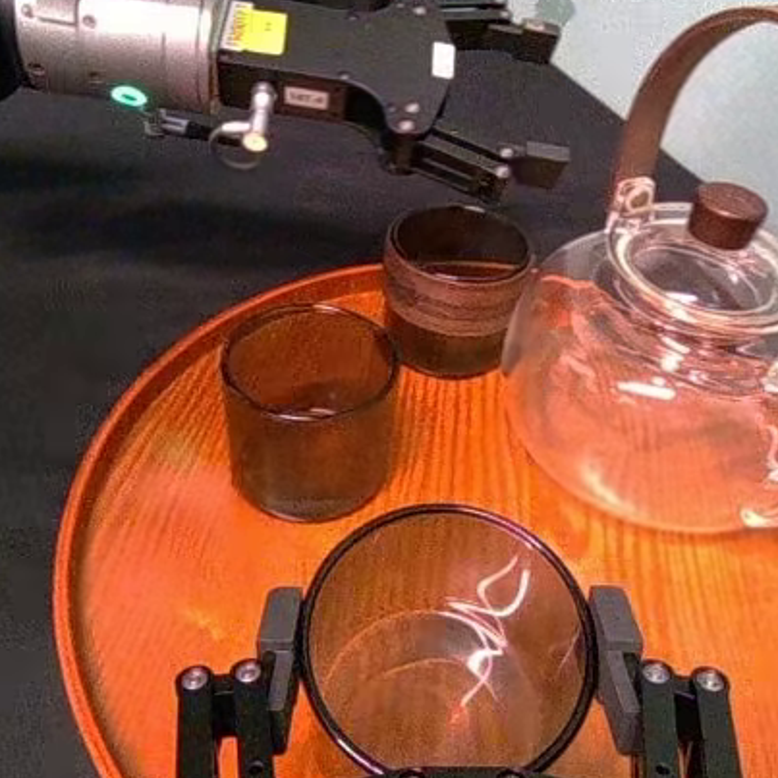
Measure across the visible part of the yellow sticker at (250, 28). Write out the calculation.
True size ≈ 2.5 cm
Endpoints: (227, 24), (286, 34)
Size in the image = √((286 - 227)² + (34 - 24)²) = 60 px
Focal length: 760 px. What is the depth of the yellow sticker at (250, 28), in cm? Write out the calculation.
Distance = focal length · true size / size in the image = 760 · 2.5 / 60 = 31.7 cm
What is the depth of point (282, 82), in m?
0.322
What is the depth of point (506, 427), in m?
0.353
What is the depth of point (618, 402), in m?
0.292
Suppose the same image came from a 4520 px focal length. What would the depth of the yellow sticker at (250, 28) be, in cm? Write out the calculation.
Distance = focal length · true size / size in the image = 4520 · 2.5 / 60 = 188.3 cm
